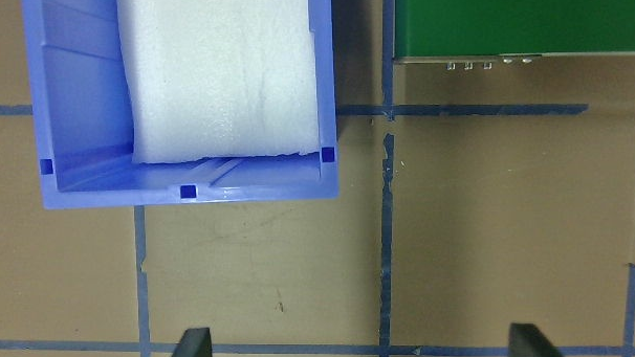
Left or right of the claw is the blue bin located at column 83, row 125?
Left for the blue bin.
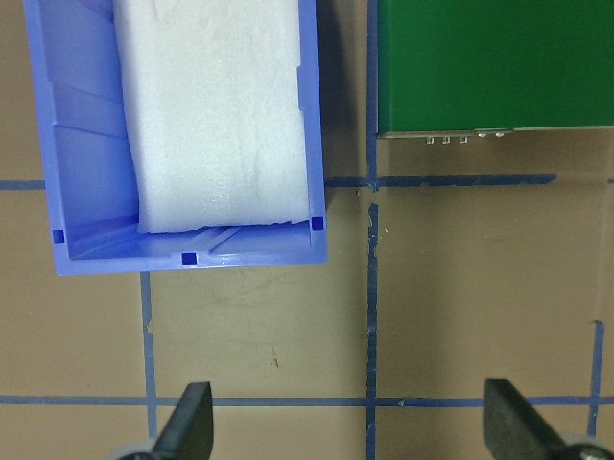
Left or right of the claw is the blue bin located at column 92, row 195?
Left for the blue bin.
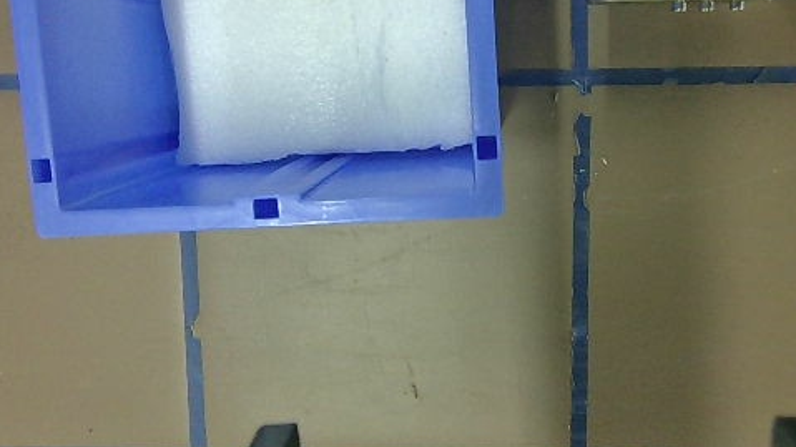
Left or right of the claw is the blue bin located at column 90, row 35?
Left for the blue bin.
